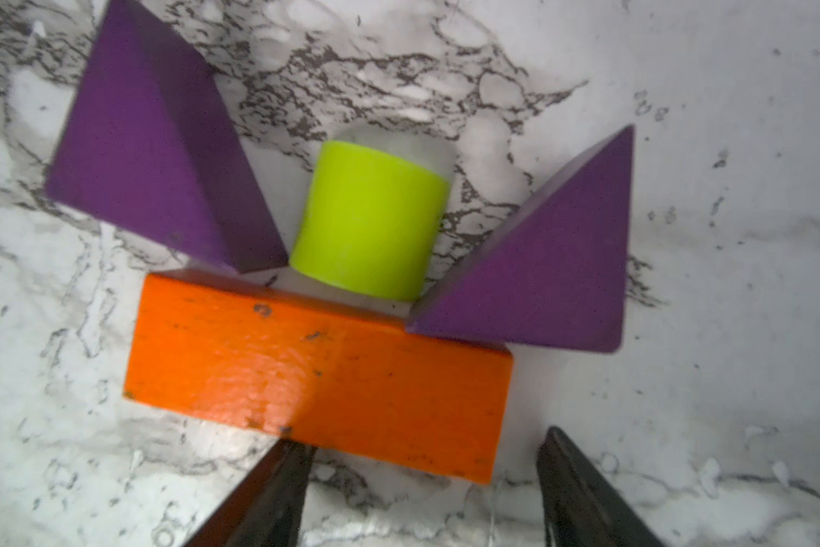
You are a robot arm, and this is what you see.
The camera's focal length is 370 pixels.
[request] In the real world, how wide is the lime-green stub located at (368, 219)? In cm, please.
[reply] Looks like 3.1 cm.
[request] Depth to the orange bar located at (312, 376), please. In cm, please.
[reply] Somewhere near 8.3 cm.
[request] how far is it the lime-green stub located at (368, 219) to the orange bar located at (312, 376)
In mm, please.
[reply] My estimate is 36 mm.
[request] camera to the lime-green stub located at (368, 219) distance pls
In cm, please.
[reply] Looks like 8.2 cm.
